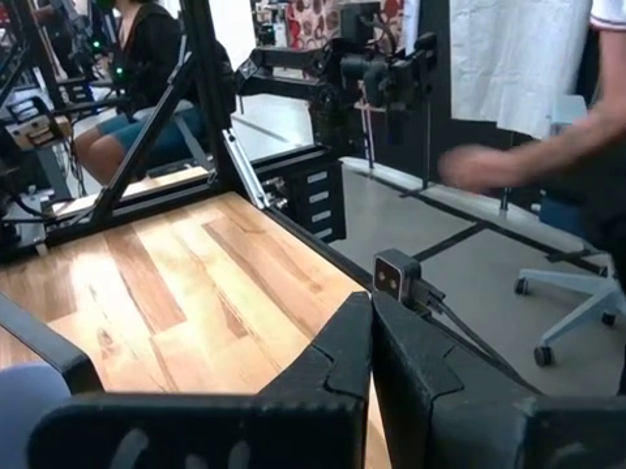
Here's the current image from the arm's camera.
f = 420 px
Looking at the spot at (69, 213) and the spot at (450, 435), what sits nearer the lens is the spot at (450, 435).
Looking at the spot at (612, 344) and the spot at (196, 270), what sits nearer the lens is the spot at (196, 270).
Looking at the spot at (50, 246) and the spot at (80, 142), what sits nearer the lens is the spot at (50, 246).
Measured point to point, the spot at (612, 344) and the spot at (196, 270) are 140.8 centimeters apart.
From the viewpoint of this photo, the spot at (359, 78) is 77.9 centimeters away.
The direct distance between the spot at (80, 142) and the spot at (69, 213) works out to 150.9 centimeters.
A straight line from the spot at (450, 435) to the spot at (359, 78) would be 79.4 centimeters long.
